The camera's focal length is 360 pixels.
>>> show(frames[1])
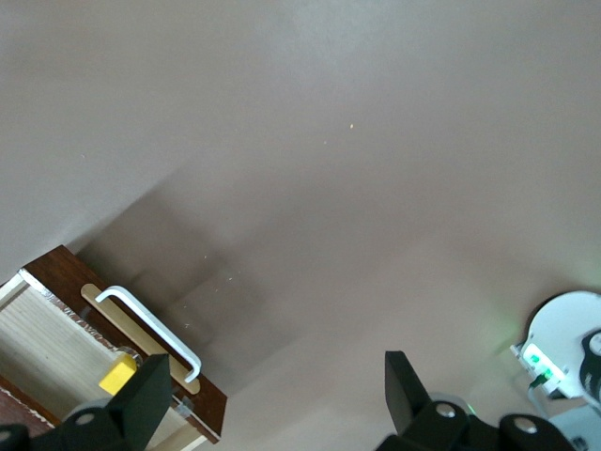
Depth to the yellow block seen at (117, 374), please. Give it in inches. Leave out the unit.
18.1
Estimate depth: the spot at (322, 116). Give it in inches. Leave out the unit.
20.8
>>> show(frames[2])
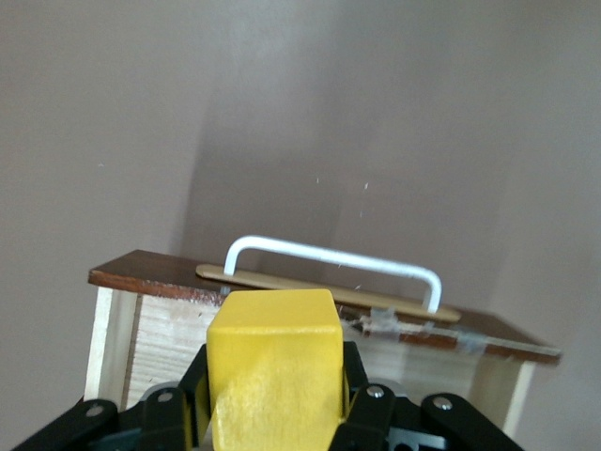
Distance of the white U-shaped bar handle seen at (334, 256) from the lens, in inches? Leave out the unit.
10.6
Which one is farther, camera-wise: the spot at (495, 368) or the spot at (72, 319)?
spot at (72, 319)
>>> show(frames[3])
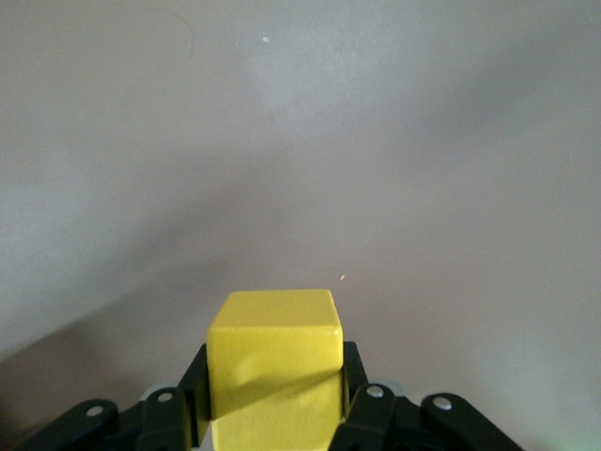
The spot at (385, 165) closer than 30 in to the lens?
Yep.
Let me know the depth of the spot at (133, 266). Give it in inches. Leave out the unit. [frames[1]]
23.5
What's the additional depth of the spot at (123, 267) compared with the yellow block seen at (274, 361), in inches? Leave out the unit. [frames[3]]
10.9
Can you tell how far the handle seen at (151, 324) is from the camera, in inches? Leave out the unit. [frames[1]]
18.2
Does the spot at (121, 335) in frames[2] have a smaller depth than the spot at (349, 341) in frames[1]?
Yep.
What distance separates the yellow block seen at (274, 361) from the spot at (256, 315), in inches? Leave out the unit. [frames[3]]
0.8
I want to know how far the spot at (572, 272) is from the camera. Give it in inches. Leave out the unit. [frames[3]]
18.8
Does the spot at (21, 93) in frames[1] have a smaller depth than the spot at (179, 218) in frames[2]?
Nope.
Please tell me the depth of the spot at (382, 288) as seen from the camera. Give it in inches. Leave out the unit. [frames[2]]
17.0
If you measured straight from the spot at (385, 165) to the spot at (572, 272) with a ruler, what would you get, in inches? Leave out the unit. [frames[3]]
11.9
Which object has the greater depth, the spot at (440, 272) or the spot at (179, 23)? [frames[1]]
spot at (440, 272)
